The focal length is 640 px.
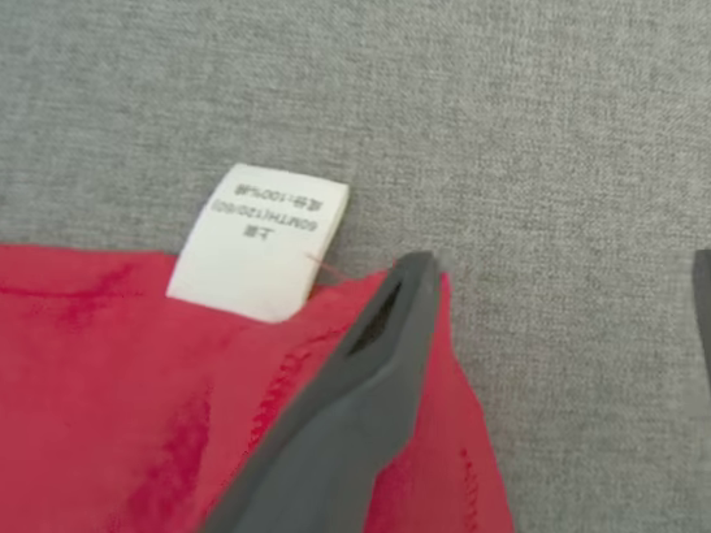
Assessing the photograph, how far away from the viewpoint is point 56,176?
15.3 cm

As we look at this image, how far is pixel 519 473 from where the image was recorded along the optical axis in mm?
136

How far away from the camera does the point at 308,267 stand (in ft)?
0.443

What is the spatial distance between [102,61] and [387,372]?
10.8 centimetres

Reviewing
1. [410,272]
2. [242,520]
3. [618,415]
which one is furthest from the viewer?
[618,415]

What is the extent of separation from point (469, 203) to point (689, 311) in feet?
0.183

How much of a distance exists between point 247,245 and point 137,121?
0.128 ft

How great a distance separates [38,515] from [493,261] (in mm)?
98

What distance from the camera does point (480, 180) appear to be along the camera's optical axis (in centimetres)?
14.1

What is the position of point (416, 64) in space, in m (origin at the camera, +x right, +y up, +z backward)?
(0.013, 0.046, -0.145)

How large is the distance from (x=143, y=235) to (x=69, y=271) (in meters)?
0.015

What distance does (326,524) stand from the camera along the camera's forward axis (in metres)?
0.073

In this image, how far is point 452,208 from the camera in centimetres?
14.2

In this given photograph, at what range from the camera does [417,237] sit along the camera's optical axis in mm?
142

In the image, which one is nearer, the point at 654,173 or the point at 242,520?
the point at 242,520

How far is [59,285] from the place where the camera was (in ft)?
0.489

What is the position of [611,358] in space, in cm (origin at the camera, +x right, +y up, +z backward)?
(5.5, -2.1, -13.5)

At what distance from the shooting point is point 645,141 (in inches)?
5.40

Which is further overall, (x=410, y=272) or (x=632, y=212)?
(x=632, y=212)

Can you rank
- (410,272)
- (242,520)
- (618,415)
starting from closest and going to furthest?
(242,520) → (410,272) → (618,415)

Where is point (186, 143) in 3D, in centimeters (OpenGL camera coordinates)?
(-3.5, 2.7, -15.0)

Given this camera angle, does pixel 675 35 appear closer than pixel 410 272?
No
